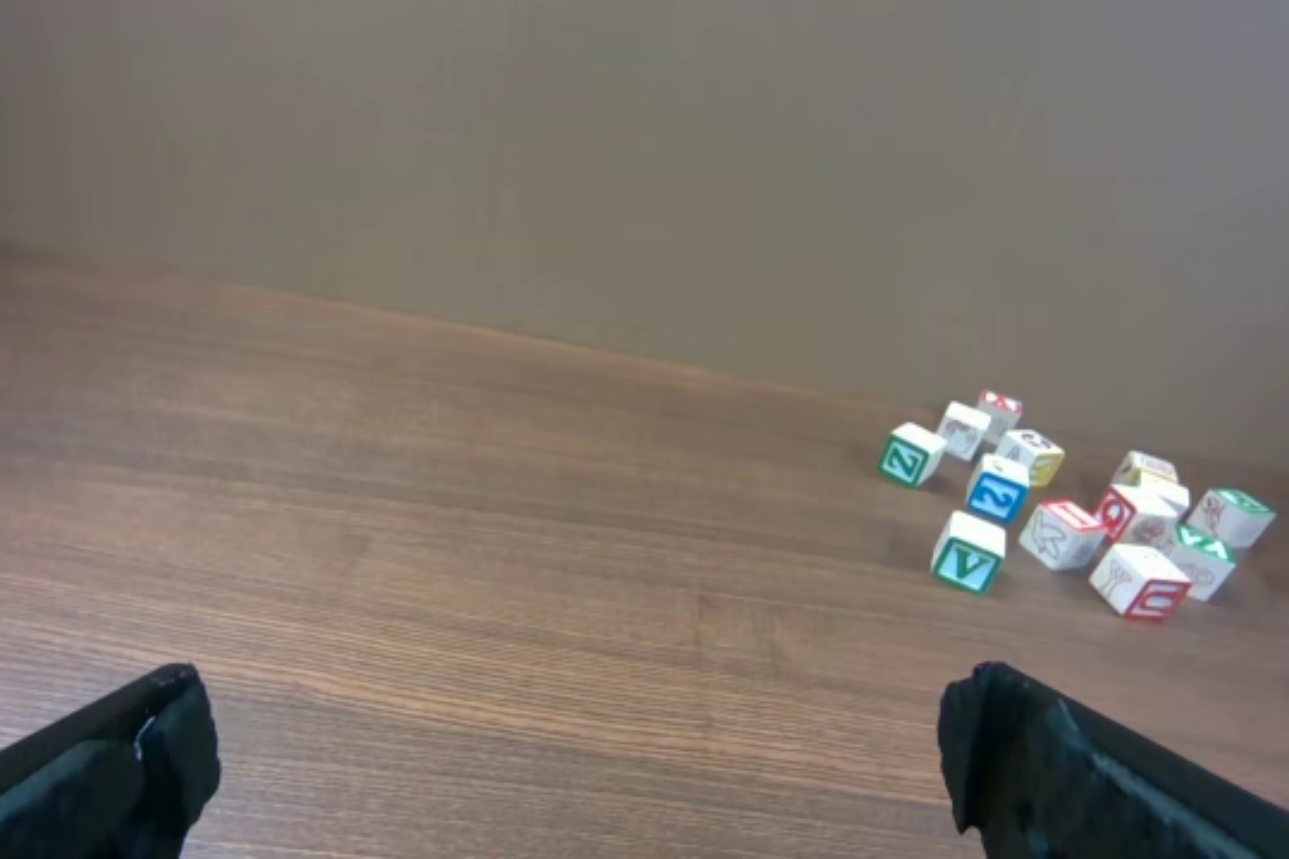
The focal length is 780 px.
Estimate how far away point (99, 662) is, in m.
0.289
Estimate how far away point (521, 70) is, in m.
0.535
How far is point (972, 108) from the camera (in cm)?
53.8
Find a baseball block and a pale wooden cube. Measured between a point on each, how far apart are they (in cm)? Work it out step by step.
Baseball block: pixel (967, 549), depth ≈ 42.6 cm
Pale wooden cube: pixel (1139, 581), depth ≈ 42.9 cm
Difference across the image ≈ 10.0 cm
Depth difference = 42.9 - 42.6 = 0.3 cm
Straight-line distance = √(difference across the image² + depth difference²) = √(10.0² + 0.3²) = 10.0 cm
